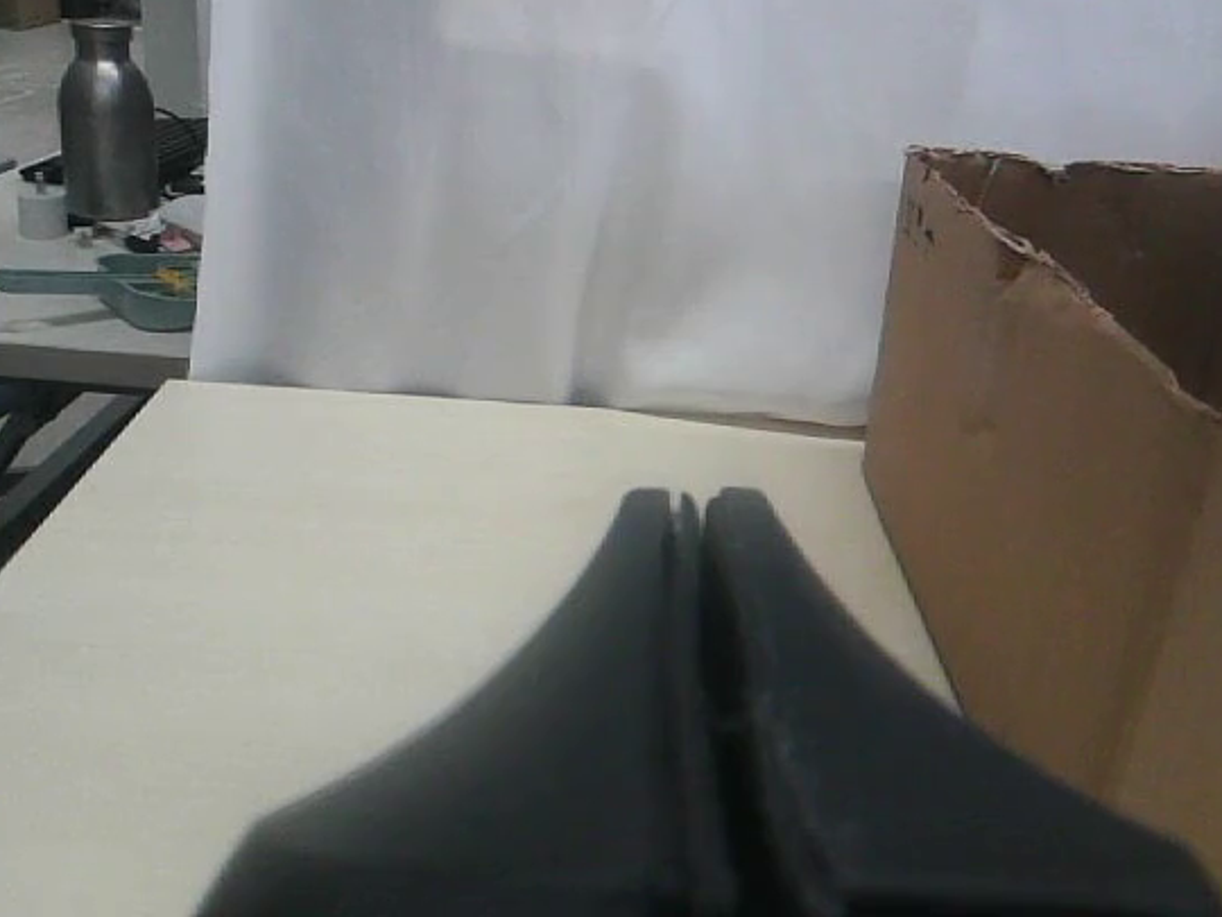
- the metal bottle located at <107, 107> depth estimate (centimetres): 91.4
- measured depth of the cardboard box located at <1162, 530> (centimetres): 30.9
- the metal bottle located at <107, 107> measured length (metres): 0.162
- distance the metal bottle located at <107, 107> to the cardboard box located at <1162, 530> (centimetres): 89.3
